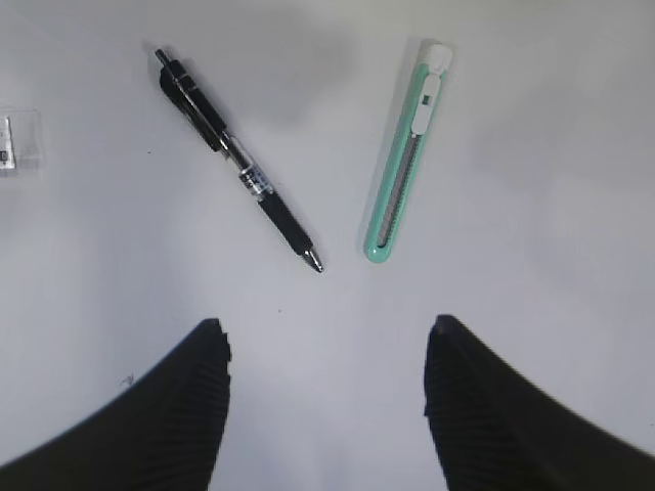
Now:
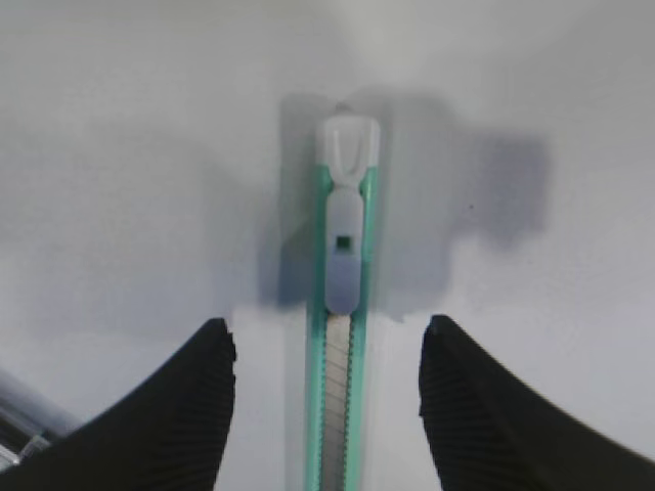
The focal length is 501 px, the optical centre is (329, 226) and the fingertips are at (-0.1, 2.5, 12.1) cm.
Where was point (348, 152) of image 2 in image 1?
[438, 60]
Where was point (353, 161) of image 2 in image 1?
[441, 61]
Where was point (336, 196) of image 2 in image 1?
[428, 78]
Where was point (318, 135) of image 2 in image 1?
[426, 51]
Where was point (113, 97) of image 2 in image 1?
out of view
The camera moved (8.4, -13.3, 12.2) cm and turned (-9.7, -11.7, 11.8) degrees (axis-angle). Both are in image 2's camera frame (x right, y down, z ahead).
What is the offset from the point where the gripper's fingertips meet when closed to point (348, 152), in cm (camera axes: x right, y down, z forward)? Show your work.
Match in image 1: (438, 60)
Lens distortion: small
Without the rotation = (438, 60) rotated by (9.7, 11.7, -11.8) degrees = (513, -89)
Disparity in y = -89 - 152 = -241 px
Pixels from centre = -89 - 226 = -315 px
Depth = (focal length * move down - pixels from centre * move ahead) / disparity = (501 * (-13.3) - (-315) * 12.2) / (-241) = (-6663.3 - (-3843)) / (-241) = -2820.3 / (-241) = 11.7 cm
Right of the camera = (x - centre x) * depth / focal length = (348 - 329) * 11.7 / 501 = 0.4 cm
Down from the camera = (y - centre y) * depth / focal length = (152 - 226) * 11.7 / 501 = -1.7 cm
Offset = (right, down, depth) - fingertips = (0.4, -1.7, 11.7) - (-0.1, 2.5, 12.1) = (0.5, -4.2, -0.4) cm
If I closed now, would that point be between the fingertips? no
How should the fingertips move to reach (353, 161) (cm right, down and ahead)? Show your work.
Match in image 1: (441, 61)
Lens distortion: small
Without the rotation = (441, 61) rotated by (9.7, 11.7, -11.8) degrees = (517, -89)
Disparity in y = -89 - 161 = -250 px
Pixels from centre = -89 - 226 = -315 px
Depth = (focal length * move down - pixels from centre * move ahead) / disparity = (501 * (-13.3) - (-315) * 12.2) / (-250) = (-6663.3 - (-3843)) / (-250) = -2820.3 / (-250) = 11.3 cm
Right of the camera = (x - centre x) * depth / focal length = (353 - 329) * 11.3 / 501 = 0.5 cm
Down from the camera = (y - centre y) * depth / focal length = (161 - 226) * 11.3 / 501 = -1.5 cm
Offset = (right, down, depth) - fingertips = (0.5, -1.5, 11.3) - (-0.1, 2.5, 12.1) = (0.6, -4.0, -0.8) cm
If I closed now, would that point be between the fingertips? no
